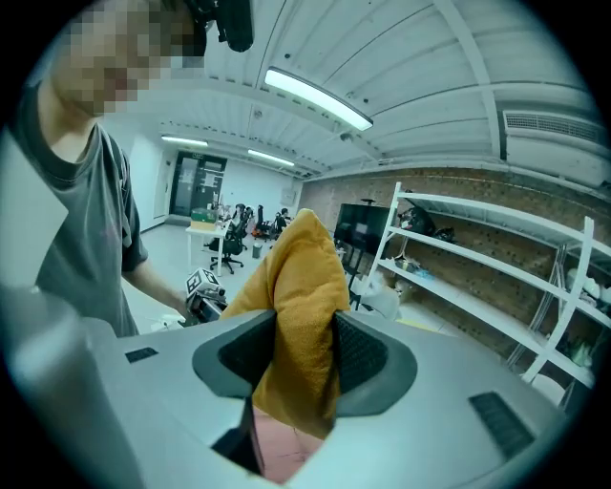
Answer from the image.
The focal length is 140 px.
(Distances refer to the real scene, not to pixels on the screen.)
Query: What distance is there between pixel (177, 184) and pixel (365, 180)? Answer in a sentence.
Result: Taking depth into account, pixel (177, 184) and pixel (365, 180) are 548 cm apart.
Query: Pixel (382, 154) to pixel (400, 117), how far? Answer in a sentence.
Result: The estimated distance from pixel (400, 117) to pixel (382, 154) is 113 cm.
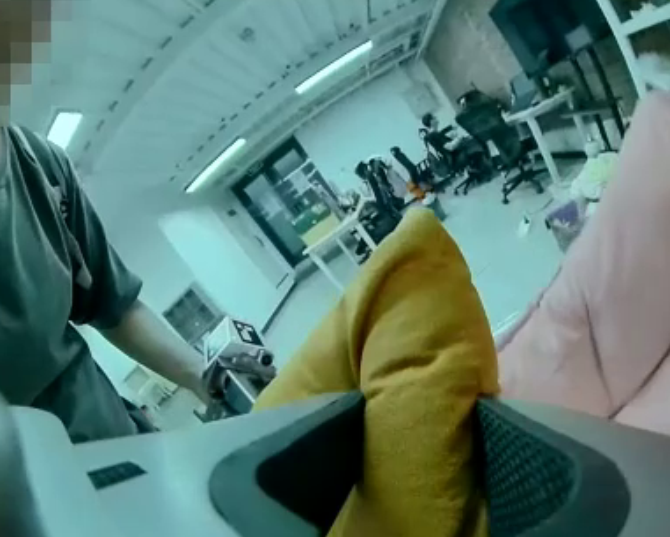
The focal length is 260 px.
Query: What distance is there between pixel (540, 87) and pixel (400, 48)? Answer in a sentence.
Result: Taking depth into account, pixel (540, 87) and pixel (400, 48) are 307 cm apart.
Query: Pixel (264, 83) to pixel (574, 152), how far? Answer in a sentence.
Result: The estimated distance from pixel (574, 152) to pixel (264, 83) is 384 cm.
